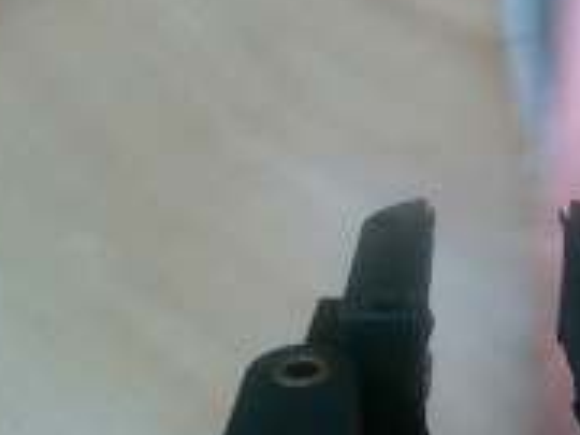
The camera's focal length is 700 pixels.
Query: Tell me the distance from the camera to pixel (82,75).
Result: Roughly 282 mm.
Query: depth from camera for pixel (133,20)
Result: Roughly 297 mm.
Query: Could you estimate how far pixel (330,272) is from the camera?
Result: Roughly 203 mm.
